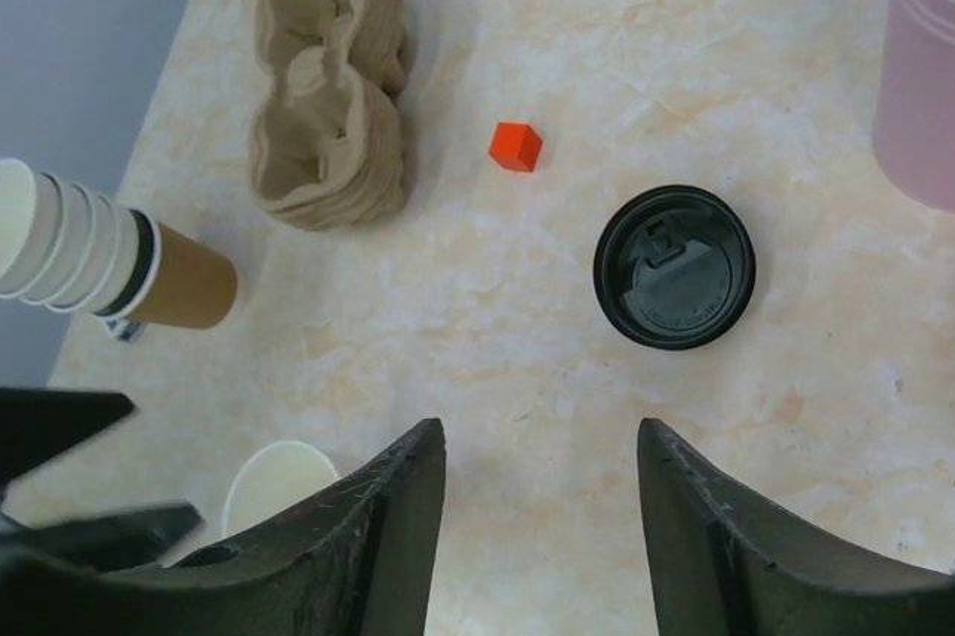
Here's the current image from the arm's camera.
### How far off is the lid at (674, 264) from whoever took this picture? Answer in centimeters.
Estimated at 37.9 centimeters.

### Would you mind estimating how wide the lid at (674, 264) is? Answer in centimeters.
9.3 centimeters, roughly.

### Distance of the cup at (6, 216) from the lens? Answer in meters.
Estimated at 0.400 meters.

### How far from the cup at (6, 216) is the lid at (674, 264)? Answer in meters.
It comes to 0.419 meters.

